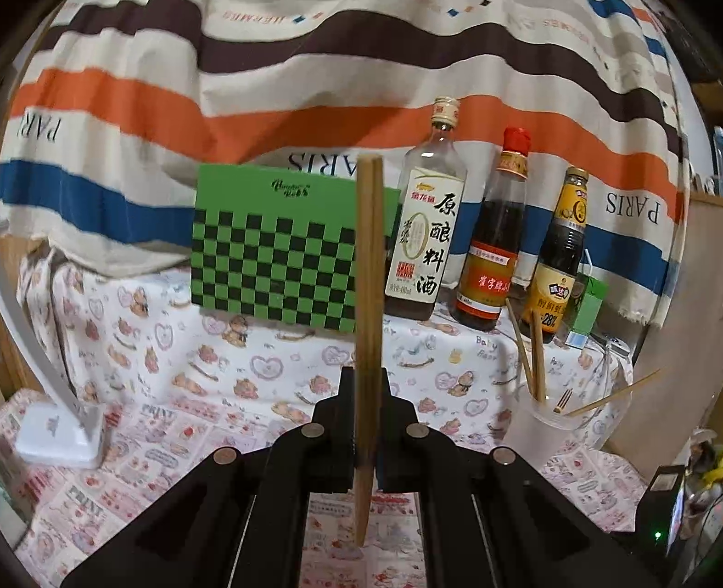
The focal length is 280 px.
The camera is separated from the striped cloth at pixel (x=315, y=64) by 22.0 cm.
The camera's distance to the tablecloth at pixel (x=146, y=344) comes out to 26.8 cm.
The green checkered box at pixel (x=279, y=252) sits 22.8 cm from the camera.
Looking through the camera, the surface at (x=282, y=120) is about 25.6 cm away.
From where the picture was taken, the surface at (x=507, y=276) is about 30.6 cm away.
Between the surface at (x=276, y=513) and the surface at (x=451, y=218), the greater distance from the camera belongs to the surface at (x=451, y=218).
Of the surface at (x=242, y=242) and the surface at (x=187, y=181), the one sitting further away is the surface at (x=187, y=181).
